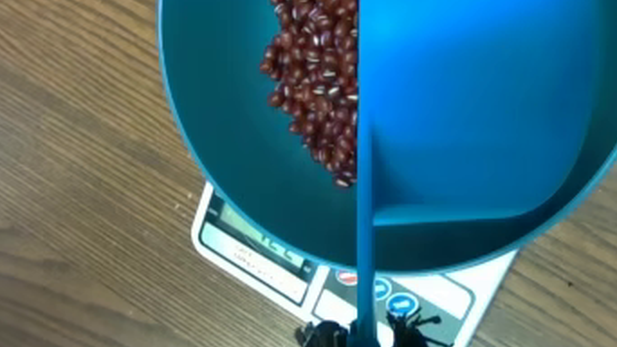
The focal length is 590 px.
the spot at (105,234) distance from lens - 37 centimetres
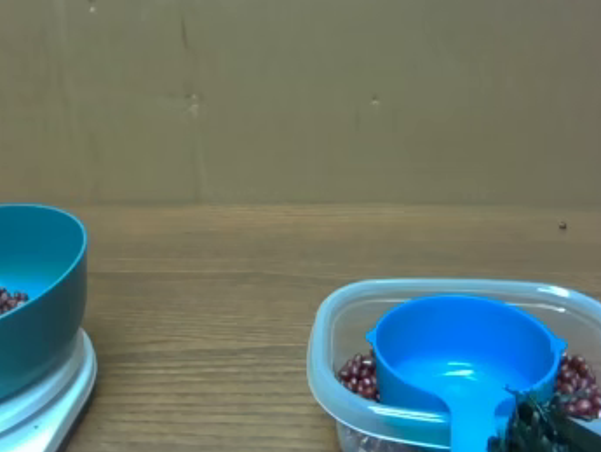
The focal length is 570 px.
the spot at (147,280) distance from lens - 50 centimetres
